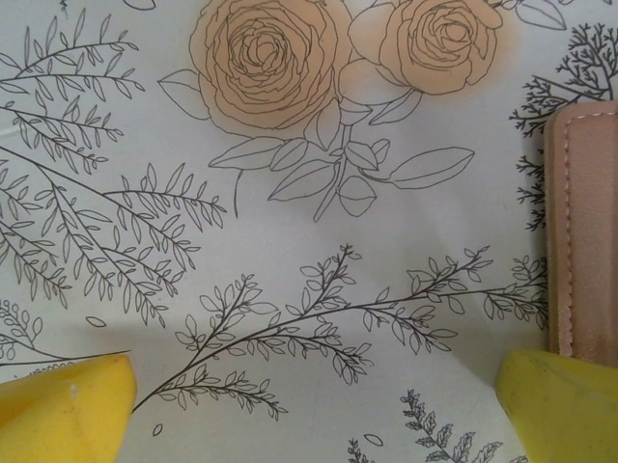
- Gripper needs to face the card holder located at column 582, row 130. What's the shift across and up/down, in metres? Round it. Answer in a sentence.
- Move 0.06 m right and 0.06 m up to align with the card holder.
